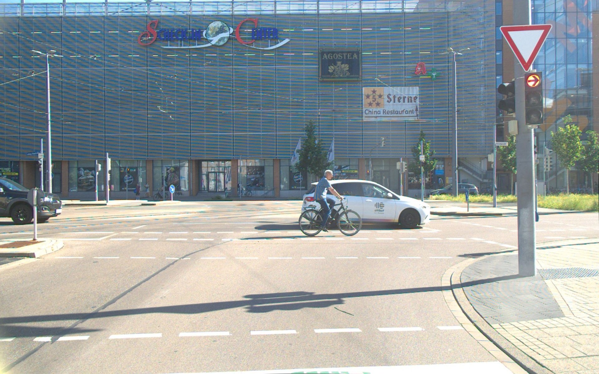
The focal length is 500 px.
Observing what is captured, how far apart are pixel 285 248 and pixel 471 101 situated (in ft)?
184

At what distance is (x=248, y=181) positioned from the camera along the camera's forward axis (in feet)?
208

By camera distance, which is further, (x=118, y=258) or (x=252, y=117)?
(x=252, y=117)

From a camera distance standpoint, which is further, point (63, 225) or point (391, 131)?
point (391, 131)

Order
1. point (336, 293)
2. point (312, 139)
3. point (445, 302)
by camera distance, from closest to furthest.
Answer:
point (445, 302) → point (336, 293) → point (312, 139)

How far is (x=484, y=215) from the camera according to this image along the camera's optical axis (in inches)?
877

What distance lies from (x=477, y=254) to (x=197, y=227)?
29.4ft

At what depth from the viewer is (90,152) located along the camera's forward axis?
6334cm

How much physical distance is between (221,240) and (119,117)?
55330 mm

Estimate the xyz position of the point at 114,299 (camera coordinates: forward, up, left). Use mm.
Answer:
(6549, -1437, 2472)

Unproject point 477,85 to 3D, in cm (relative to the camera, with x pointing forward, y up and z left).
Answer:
(6450, 1201, -2221)

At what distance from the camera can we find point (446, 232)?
1527 cm

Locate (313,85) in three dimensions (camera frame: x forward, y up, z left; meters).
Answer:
(75.50, 14.11, -1.41)

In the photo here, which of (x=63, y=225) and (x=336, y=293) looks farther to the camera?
(x=63, y=225)

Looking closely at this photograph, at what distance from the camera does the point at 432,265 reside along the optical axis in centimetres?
967

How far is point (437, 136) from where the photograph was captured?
6267 cm

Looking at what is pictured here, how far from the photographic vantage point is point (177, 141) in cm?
6314

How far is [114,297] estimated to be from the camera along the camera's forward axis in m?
6.61

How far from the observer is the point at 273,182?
63.5 metres

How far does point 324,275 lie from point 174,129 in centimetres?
5794

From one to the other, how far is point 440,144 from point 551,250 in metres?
52.9

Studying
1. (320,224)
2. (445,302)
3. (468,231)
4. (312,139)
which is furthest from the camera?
(312,139)

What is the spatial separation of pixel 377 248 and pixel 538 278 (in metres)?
4.26
